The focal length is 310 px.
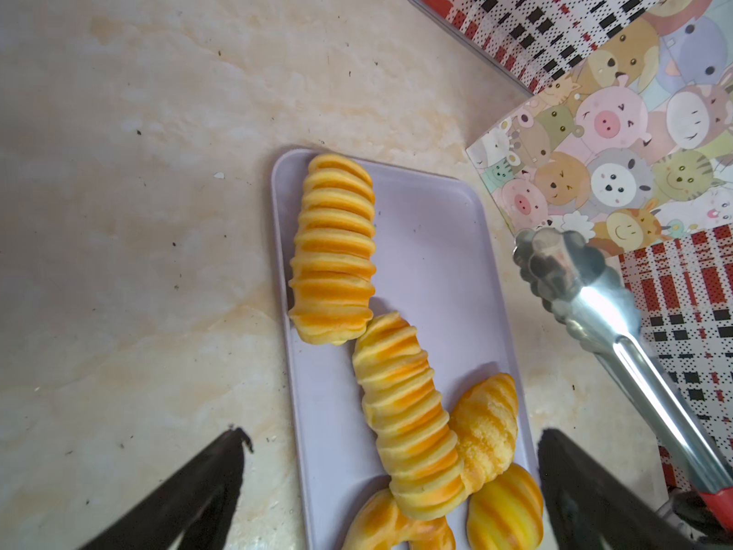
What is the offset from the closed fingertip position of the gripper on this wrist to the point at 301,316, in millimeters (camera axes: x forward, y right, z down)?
(130, -52, -22)

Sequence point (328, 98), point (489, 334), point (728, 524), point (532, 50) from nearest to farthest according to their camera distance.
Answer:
point (728, 524) → point (328, 98) → point (489, 334) → point (532, 50)

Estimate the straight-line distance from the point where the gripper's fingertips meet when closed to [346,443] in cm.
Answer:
17.4

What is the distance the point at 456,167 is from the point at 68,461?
16.51 inches

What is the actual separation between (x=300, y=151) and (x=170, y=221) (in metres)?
0.11

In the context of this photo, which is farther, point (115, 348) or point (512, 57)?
point (512, 57)

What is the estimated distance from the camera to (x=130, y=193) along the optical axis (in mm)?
212

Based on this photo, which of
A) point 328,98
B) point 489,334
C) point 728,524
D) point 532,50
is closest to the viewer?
point 728,524

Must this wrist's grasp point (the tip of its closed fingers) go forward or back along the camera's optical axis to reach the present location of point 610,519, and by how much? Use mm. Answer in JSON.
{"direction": "back", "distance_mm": 33}

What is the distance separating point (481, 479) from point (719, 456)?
0.16 m

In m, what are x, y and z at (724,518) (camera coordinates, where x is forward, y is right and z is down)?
(0.181, 0.231, 0.147)

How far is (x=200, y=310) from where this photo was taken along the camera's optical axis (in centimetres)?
21.8

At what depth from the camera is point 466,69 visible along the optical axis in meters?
0.46

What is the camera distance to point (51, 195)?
19.3 cm

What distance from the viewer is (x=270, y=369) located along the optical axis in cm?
23.4

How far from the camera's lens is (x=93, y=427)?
181 millimetres

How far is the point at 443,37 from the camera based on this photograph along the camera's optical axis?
0.45 meters

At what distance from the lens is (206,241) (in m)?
0.23

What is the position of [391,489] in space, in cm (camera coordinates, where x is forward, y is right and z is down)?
(23.1, 2.0, 15.0)

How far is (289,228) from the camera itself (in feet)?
0.85

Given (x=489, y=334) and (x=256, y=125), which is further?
(x=489, y=334)

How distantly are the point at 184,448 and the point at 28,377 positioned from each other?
84mm

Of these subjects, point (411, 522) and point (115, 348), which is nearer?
point (115, 348)

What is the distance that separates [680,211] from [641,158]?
70 mm

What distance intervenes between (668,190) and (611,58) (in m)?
0.14

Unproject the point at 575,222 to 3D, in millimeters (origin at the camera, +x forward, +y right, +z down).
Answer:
(368, 264, -62)

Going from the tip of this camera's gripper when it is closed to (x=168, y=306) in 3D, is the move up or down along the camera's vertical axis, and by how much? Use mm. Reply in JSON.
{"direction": "up", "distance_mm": 31}
